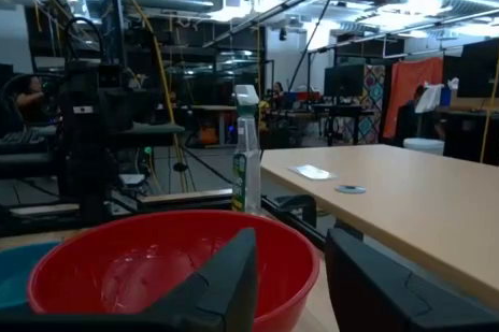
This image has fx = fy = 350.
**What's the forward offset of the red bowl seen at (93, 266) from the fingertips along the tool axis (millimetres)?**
207 millimetres

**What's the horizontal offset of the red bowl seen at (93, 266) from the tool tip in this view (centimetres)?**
17.8 centimetres to the left

